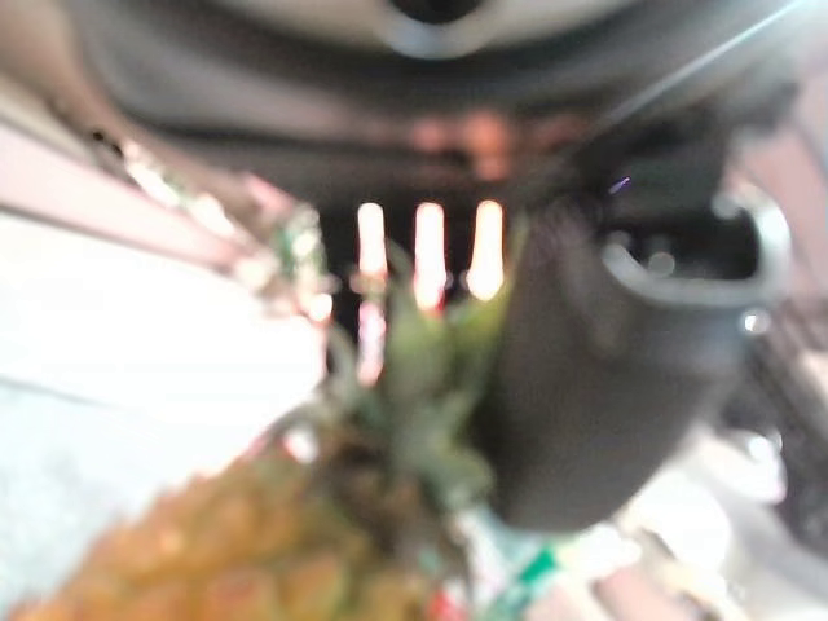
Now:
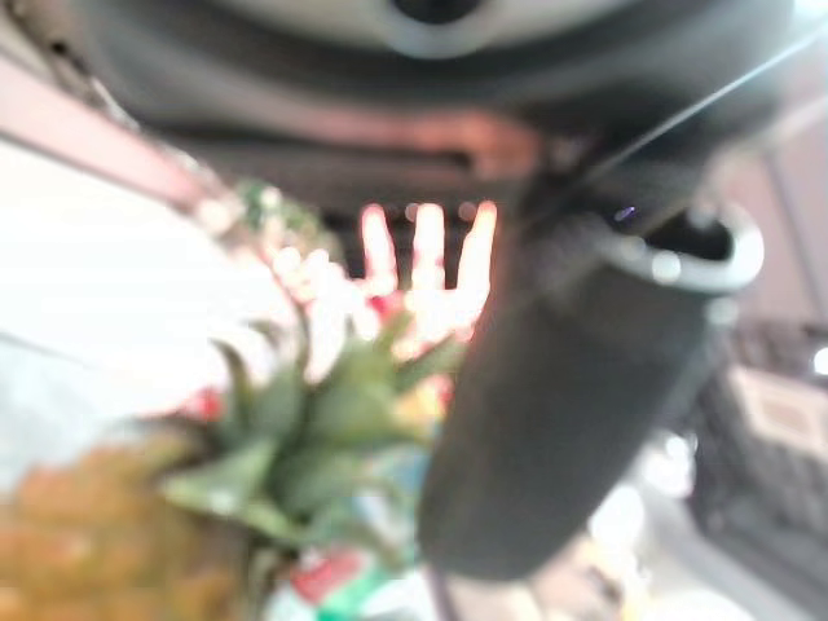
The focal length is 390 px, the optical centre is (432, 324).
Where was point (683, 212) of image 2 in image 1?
moved
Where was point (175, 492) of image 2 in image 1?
moved
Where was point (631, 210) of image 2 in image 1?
moved
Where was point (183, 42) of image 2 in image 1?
on the gripper
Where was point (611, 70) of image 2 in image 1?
on the gripper
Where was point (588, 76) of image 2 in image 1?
on the gripper
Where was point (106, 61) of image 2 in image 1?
on the gripper
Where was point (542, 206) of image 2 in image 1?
on the gripper
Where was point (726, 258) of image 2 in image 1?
on the gripper
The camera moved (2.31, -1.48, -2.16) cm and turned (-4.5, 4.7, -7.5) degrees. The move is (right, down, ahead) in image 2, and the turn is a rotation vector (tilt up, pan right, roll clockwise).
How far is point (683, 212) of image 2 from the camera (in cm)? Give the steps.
Same point in image 1: it moved, so can't triangulate
Depth ~ 5.3 cm
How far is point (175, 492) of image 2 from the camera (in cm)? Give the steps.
Same point in image 1: it moved, so can't triangulate
Depth ~ 8.4 cm
